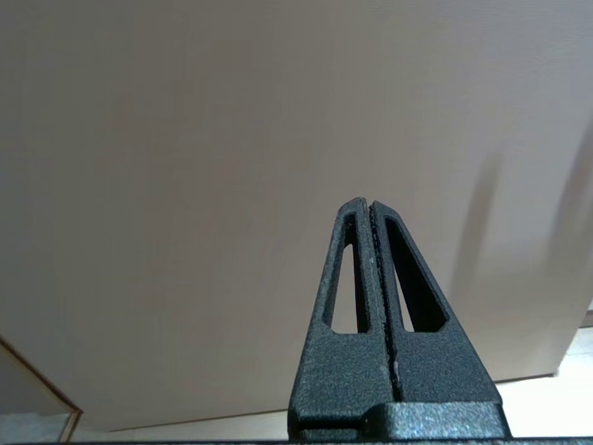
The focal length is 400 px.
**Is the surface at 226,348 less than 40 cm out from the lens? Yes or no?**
No.

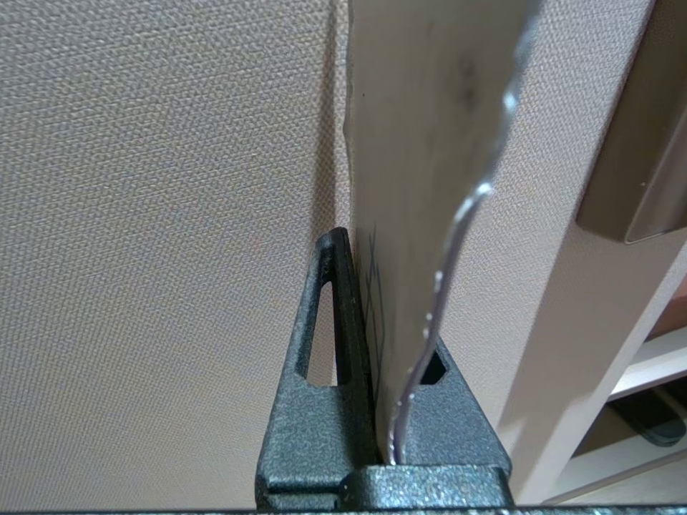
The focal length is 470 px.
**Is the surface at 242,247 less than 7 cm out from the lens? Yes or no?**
No.

